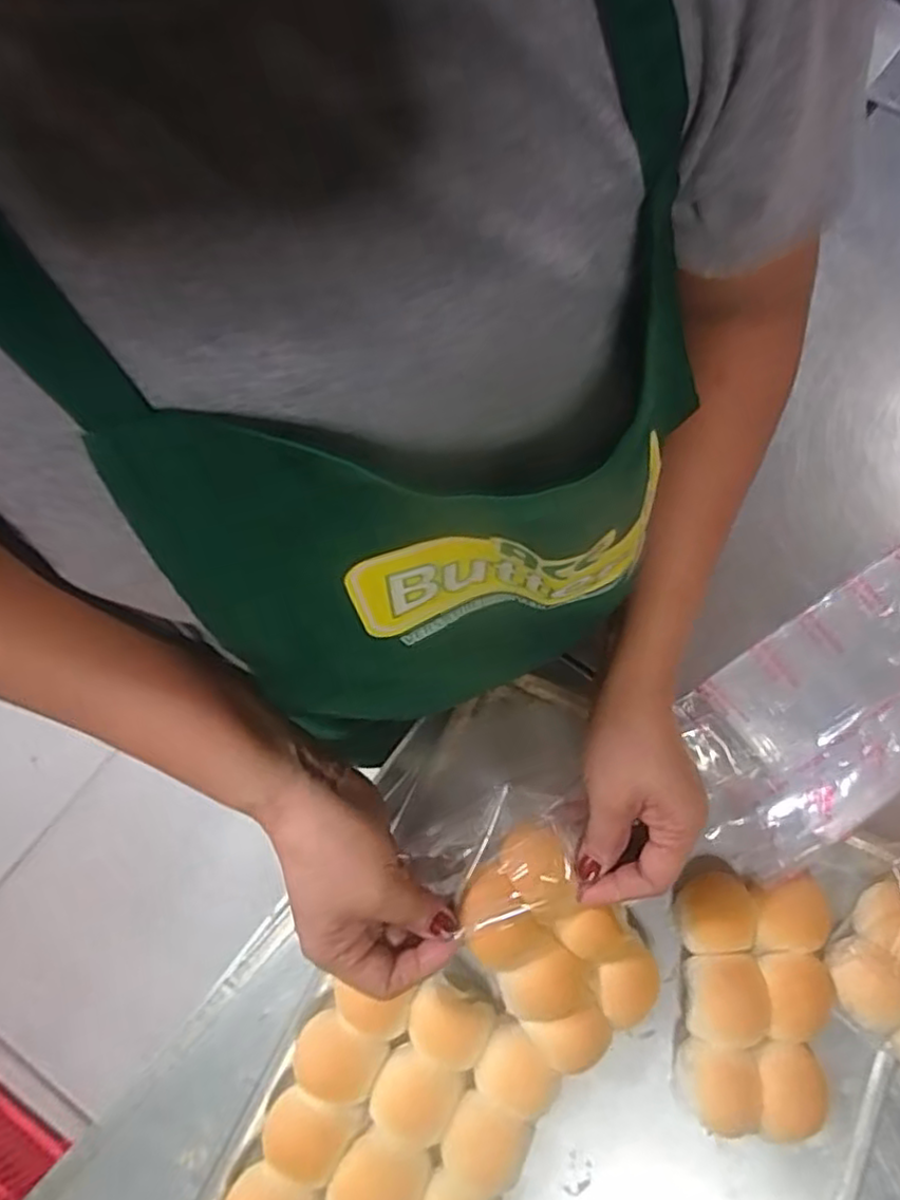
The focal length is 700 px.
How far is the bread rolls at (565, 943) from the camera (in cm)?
38.9
